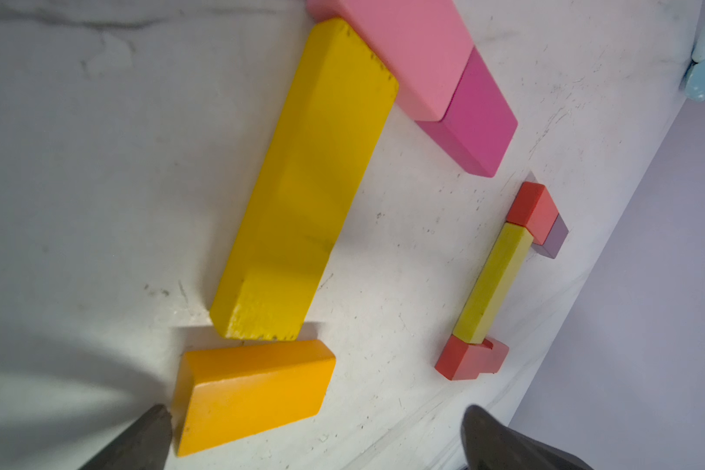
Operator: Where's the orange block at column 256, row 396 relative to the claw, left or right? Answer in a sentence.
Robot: The lateral correction needed for the orange block at column 256, row 396 is to the left.
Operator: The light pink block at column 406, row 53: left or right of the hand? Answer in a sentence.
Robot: To bring the tool in line with the light pink block at column 406, row 53, nudge it right.
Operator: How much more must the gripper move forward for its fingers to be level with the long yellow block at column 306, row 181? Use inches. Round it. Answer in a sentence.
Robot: The gripper's remaining advance to be level with the long yellow block at column 306, row 181 is 1 inch.
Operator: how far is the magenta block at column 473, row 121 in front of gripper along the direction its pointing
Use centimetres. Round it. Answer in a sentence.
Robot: Along where the gripper points, the separation between its tips and the magenta block at column 473, row 121 is 7 centimetres.
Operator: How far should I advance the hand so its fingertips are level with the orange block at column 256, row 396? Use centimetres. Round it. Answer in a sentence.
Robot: The axial distance from the jaws to the orange block at column 256, row 396 is 1 centimetre.
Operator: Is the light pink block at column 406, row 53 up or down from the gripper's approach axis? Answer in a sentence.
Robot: In the tool frame, pointing straight at the light pink block at column 406, row 53 requires the gripper to move up.
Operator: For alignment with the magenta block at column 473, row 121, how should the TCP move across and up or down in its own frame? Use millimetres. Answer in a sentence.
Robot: The alignment correction needed for the magenta block at column 473, row 121 in the gripper's own frame is 66 millimetres right and 80 millimetres up.
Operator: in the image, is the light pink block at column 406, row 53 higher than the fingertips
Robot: Yes.
